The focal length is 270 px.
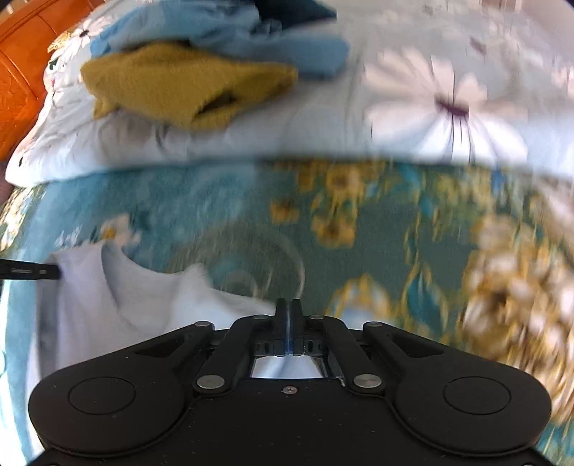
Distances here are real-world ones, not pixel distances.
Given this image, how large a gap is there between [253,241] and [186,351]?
7.49 inches

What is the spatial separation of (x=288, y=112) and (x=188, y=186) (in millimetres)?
148

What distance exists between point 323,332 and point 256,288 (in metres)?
0.148

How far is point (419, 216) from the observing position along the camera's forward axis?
0.235 metres

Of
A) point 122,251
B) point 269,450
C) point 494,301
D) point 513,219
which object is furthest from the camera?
point 122,251

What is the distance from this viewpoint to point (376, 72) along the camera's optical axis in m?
0.249

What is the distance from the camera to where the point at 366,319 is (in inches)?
8.03

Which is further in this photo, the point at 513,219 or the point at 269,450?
the point at 513,219

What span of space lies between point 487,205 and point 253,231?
0.812 feet

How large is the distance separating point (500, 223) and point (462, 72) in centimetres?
19.8

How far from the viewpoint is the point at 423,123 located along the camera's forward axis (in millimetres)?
210

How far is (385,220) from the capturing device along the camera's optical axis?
23.9cm

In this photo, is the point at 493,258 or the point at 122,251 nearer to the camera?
the point at 493,258

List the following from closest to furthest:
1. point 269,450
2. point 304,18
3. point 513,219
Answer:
1. point 269,450
2. point 513,219
3. point 304,18

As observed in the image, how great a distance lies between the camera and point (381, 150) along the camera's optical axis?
24.3 centimetres

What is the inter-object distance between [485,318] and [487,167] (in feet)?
0.585

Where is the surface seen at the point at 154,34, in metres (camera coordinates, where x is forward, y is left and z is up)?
(0.226, 0.172, 0.259)

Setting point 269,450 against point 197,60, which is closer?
point 269,450

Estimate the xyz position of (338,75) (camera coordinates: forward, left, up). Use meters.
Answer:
(0.266, -0.054, 0.194)

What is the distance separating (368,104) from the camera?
231 mm

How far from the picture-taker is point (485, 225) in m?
0.217

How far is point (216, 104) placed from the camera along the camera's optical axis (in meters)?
0.256

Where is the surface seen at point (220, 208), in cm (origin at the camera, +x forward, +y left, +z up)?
(28.1, 7.7, 3.6)
